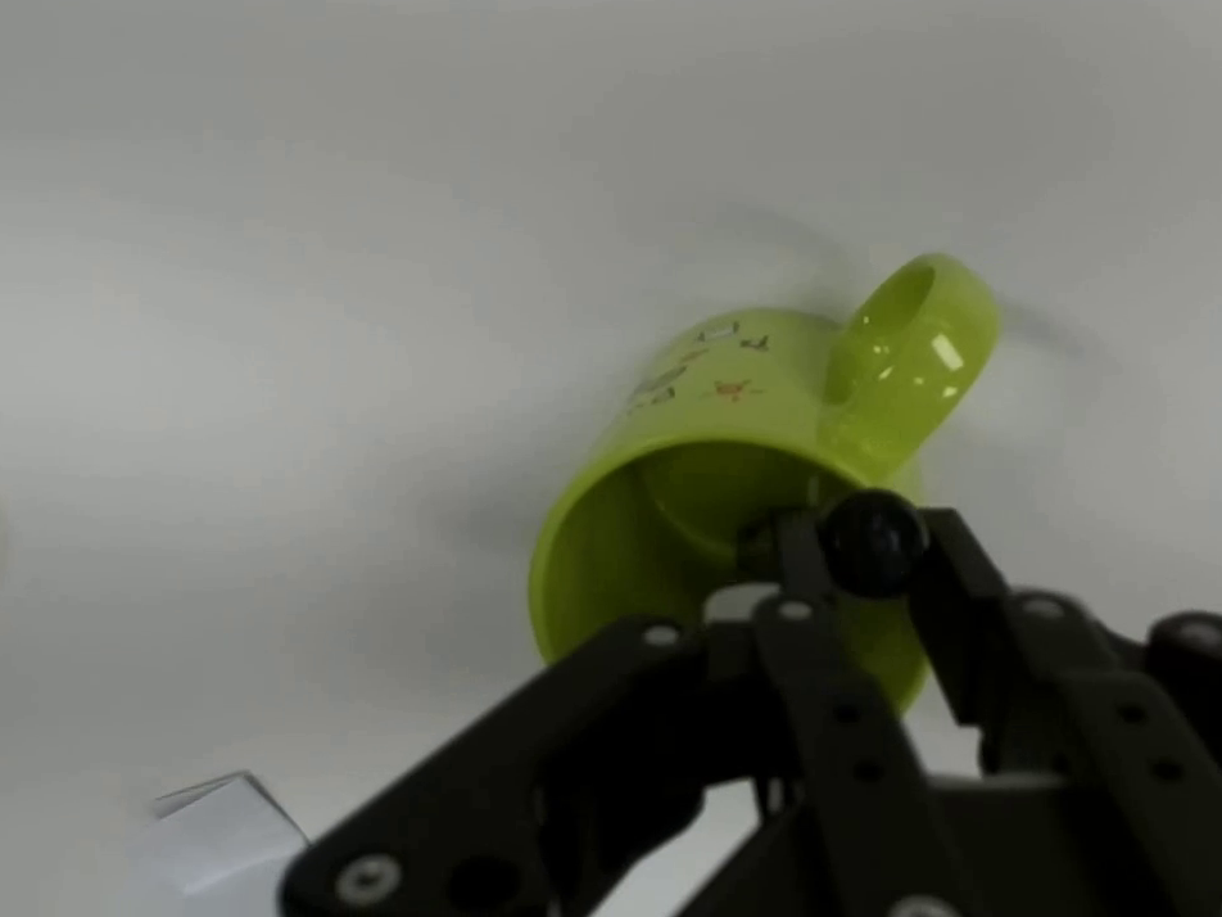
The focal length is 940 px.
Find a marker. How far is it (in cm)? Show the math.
Location: (876, 542)
Opposite edges: (849, 591), (894, 493)
Apparent size = sqrt((894 - 849)^2 + (591 - 493)^2) = 108 px
Actual size ≈ 1.8 cm
Depth = focal length * actual size / apparent size = 940 * 1.8 / 108 = 15.7 cm
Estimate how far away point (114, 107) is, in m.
0.268
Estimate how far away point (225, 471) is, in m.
0.314
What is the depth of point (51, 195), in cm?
28.2
